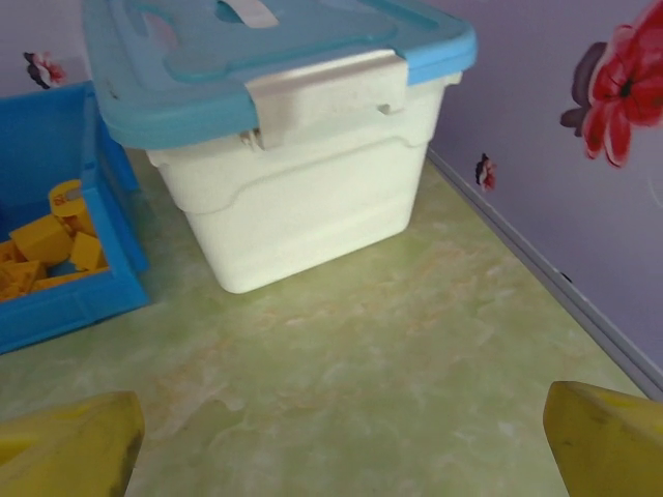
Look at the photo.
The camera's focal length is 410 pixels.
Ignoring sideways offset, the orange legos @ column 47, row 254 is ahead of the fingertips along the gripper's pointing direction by 25.9 centimeters.
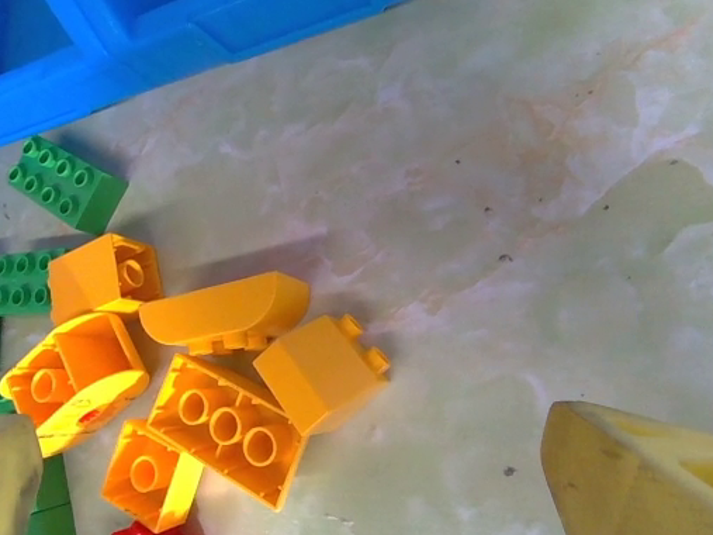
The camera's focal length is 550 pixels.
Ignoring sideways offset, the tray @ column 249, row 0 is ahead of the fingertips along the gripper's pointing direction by 16.0 centimeters.
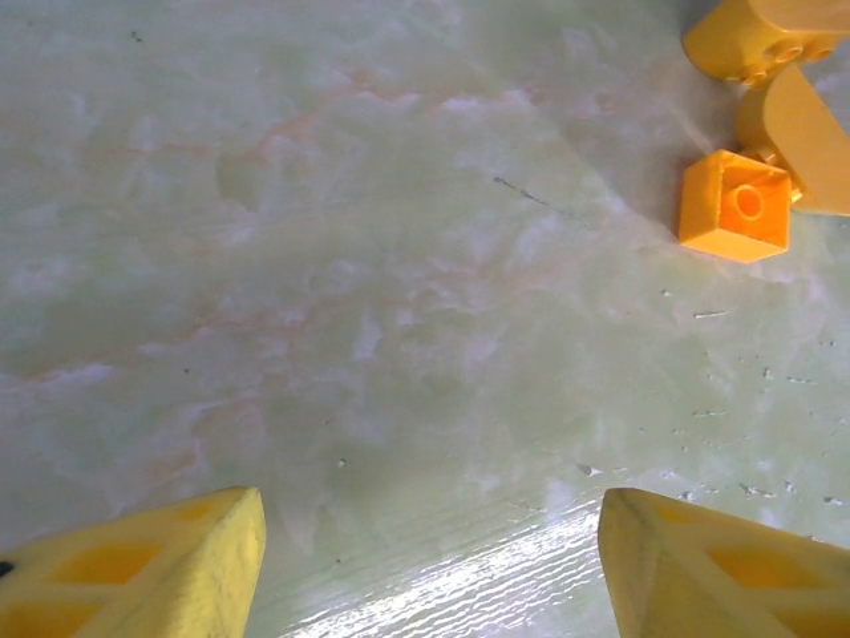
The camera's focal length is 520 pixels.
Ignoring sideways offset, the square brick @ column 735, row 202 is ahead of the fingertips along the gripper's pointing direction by 11.8 centimeters.
